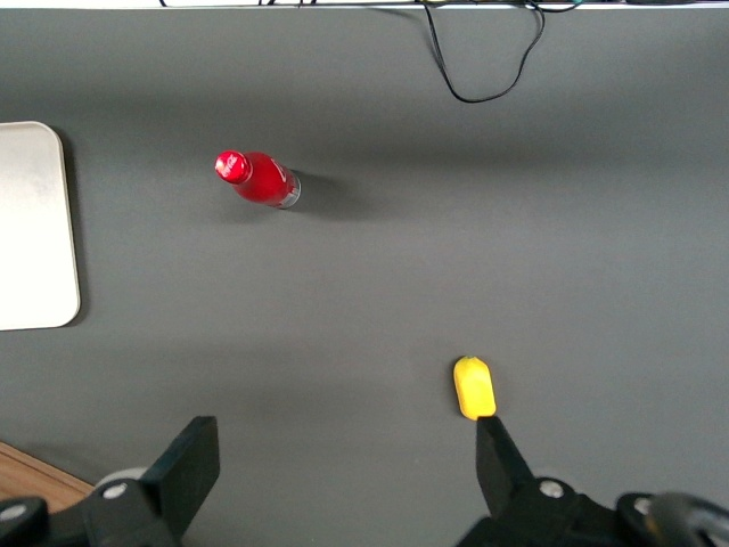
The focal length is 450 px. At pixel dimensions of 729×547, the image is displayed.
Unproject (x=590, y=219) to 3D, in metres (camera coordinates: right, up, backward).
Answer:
(0.289, 0.067, -0.599)

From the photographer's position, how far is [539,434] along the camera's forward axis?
0.63 m

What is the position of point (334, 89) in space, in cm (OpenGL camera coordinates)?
(-4.8, 23.4, -58.5)

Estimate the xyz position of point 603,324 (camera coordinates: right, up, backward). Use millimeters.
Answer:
(313, -73, -613)

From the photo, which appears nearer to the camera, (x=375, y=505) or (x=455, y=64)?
(x=455, y=64)

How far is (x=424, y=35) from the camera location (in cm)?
57.8

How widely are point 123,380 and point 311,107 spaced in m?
0.45

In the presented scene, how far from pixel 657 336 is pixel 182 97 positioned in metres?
0.71

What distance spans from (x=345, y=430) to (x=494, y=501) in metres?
0.54

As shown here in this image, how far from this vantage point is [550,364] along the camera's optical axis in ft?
2.03

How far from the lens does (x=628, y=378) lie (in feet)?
2.04

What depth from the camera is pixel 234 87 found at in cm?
58.6

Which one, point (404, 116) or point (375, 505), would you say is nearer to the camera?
point (404, 116)

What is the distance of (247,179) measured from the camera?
1.371 ft

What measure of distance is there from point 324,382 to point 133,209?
1.131ft

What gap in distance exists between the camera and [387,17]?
0.58 m

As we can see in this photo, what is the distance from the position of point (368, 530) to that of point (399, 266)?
38.1cm

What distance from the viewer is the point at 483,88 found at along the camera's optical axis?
0.58 metres

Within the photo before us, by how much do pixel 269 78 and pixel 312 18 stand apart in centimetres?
9.2

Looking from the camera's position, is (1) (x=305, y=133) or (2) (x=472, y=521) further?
(2) (x=472, y=521)

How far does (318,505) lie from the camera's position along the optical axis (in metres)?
0.65
